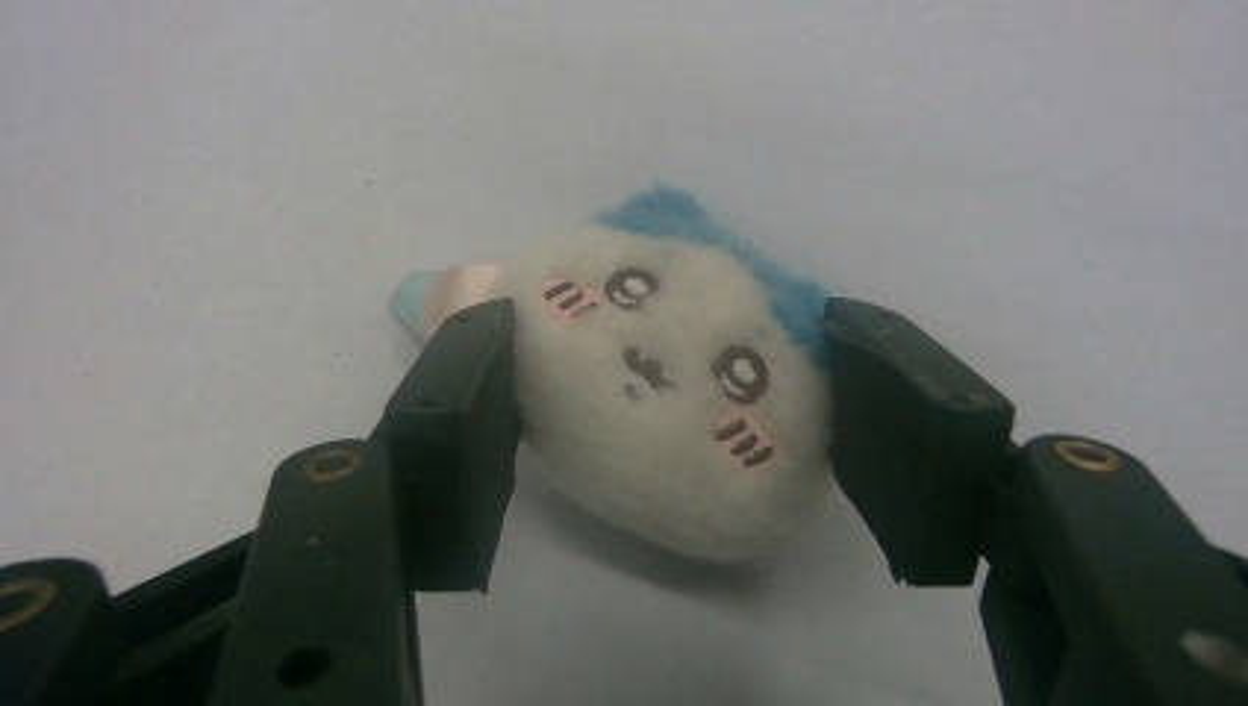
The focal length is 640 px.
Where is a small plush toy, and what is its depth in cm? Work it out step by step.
Pixel: (672, 392)
Endpoints: (509, 263), (827, 486)
Span in the image = √((827 − 509)² + (486 − 263)²) = 388 px
Physical span ≈ 5.9 cm
Distance = focal length × physical span / span in the image = 640 × 5.9 / 388 = 9.7 cm
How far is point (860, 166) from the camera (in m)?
0.14
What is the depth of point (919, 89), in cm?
15.1
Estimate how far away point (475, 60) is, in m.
0.15
